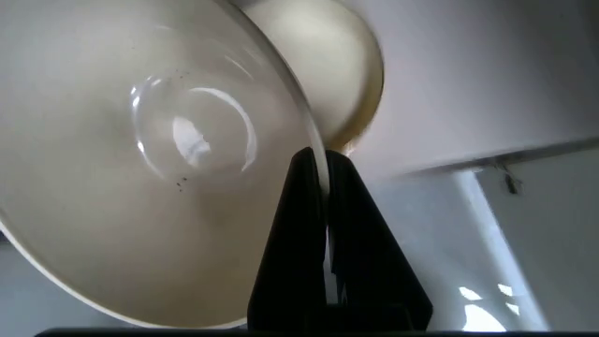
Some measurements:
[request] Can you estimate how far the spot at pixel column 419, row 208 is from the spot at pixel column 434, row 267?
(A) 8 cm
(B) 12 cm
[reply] (B)
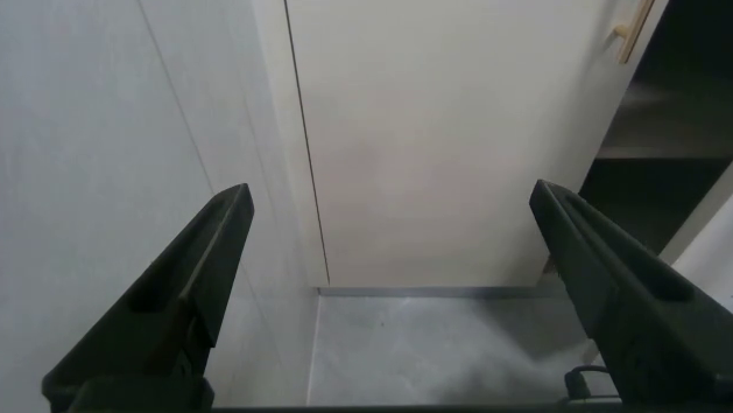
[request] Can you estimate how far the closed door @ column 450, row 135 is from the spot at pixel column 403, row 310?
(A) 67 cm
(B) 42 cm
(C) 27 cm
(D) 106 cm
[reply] (B)
